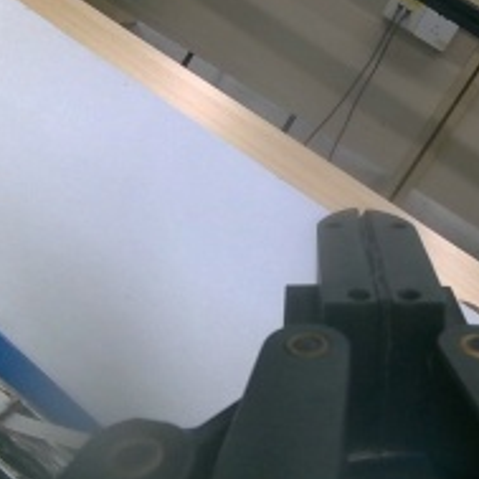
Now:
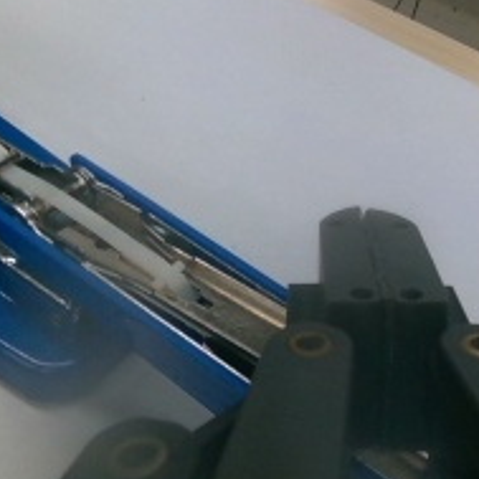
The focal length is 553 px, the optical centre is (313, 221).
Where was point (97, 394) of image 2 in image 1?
out of view
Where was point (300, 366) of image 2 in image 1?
on the gripper
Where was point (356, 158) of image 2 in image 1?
hidden
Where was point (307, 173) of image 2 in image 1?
hidden
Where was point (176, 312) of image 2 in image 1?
out of view
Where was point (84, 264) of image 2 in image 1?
out of view
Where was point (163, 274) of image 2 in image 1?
out of view
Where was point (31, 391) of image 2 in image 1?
out of view
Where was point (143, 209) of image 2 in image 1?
out of view
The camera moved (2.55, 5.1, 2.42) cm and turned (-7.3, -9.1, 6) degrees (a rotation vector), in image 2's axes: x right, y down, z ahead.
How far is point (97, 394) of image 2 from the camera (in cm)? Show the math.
In image 1: out of view, so can't triangulate
Depth by eye: about 12.1 cm
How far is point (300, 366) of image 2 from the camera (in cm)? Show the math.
In image 1: it moves with the camera, so can't triangulate
Depth by eye: about 6.5 cm
